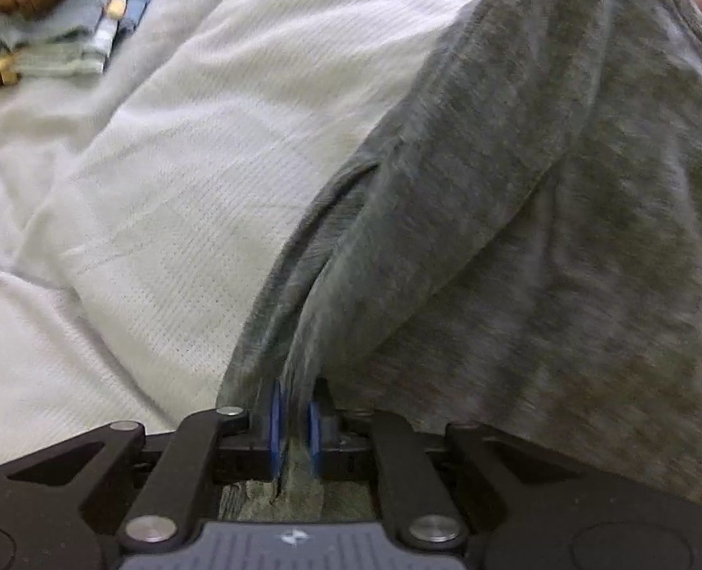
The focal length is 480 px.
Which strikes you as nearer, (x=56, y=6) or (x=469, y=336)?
(x=469, y=336)

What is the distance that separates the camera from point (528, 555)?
5.4 centimetres

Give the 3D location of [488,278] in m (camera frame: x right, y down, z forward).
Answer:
(0.047, -0.002, 0.160)

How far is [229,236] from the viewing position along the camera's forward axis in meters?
0.21

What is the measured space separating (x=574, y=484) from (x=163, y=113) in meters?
0.24

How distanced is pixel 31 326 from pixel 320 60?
0.720ft

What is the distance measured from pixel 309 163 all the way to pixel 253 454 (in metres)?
0.14

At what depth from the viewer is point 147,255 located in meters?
0.22

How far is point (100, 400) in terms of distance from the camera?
0.23m

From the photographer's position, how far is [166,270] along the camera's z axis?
0.22m

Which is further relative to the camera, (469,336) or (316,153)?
(316,153)

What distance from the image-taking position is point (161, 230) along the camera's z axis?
8.60 inches

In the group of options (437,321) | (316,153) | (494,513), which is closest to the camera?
(494,513)

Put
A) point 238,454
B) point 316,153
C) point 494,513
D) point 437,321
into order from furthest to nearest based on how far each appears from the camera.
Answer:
point 316,153 → point 437,321 → point 238,454 → point 494,513

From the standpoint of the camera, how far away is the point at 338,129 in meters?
0.20

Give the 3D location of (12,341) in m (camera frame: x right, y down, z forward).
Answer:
(-0.204, 0.036, 0.236)

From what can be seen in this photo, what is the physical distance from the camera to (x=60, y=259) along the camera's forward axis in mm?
234

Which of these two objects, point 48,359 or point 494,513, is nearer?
point 494,513

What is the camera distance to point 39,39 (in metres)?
0.22

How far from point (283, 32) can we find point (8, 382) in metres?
0.26

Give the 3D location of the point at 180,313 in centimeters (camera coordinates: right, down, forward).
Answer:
(-8.0, 1.4, 21.5)

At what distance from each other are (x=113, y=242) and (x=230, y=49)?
0.12 m

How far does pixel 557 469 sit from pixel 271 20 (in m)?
0.23
